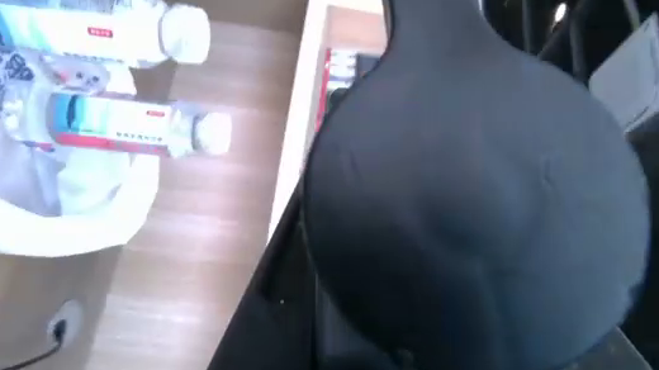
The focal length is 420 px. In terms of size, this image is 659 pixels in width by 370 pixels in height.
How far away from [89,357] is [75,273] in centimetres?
11.8

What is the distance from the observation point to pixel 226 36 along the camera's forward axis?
2.661 ft

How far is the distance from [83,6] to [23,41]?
0.053 meters

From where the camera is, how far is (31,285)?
470mm

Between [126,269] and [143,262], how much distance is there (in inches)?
0.99

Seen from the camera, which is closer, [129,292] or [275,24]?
[129,292]

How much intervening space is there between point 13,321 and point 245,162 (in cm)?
36.1

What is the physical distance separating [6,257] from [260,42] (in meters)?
0.547

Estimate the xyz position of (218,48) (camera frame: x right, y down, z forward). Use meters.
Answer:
(-0.204, -0.253, 0.794)

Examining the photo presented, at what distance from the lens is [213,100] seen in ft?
2.443

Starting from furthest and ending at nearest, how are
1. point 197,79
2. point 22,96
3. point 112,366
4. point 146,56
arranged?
point 197,79 → point 112,366 → point 22,96 → point 146,56

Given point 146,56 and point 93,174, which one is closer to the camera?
point 146,56

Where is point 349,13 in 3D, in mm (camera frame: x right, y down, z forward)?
(39, -322, 785)

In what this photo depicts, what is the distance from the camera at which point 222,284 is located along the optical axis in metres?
0.610

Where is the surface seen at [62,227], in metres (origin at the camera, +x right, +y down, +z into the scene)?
(-0.234, 0.038, 0.379)

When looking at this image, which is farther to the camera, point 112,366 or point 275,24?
point 275,24

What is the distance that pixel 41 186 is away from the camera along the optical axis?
17.95 inches

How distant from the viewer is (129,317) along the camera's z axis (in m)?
0.589

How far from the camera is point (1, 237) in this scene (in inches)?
13.11

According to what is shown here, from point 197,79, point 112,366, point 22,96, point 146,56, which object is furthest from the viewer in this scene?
point 197,79

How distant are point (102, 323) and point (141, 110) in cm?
35.3

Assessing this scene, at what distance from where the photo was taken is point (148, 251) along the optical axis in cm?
62.9

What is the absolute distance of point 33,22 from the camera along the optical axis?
29.7 centimetres
